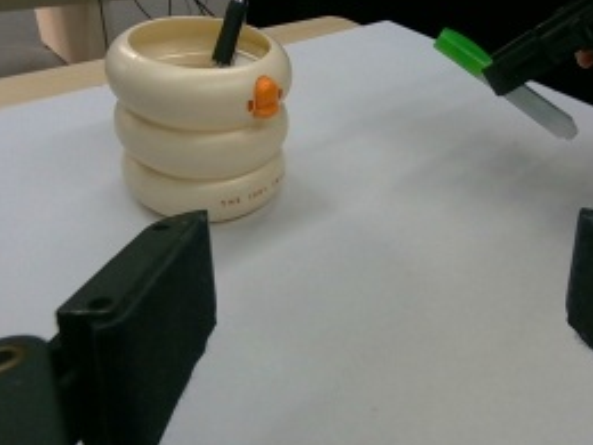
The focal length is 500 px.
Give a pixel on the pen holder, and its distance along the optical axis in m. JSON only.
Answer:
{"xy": [199, 124], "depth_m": 0.265}

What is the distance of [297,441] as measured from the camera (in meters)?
0.21

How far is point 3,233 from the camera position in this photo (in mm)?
297

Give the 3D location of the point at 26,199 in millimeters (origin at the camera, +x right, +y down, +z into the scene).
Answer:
(-164, -14, 322)

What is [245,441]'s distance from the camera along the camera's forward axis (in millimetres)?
211

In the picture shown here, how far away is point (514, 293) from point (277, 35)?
18.54 inches

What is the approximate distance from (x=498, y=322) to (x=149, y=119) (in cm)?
22.0

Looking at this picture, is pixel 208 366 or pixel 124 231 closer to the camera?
pixel 208 366

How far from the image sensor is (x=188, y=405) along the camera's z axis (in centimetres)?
22.3

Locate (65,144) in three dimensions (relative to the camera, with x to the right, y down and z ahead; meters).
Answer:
(-0.164, -0.056, 0.372)

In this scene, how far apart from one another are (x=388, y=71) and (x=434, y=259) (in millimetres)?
289

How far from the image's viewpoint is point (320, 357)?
0.24 m

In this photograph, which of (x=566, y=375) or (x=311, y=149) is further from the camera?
(x=311, y=149)

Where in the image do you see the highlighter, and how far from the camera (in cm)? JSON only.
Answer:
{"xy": [464, 53], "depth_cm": 33.1}

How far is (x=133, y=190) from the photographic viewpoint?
1.036ft

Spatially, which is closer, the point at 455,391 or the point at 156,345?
the point at 156,345

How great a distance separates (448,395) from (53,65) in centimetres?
210.4

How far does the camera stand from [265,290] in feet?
0.90

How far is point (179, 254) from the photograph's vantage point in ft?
0.28
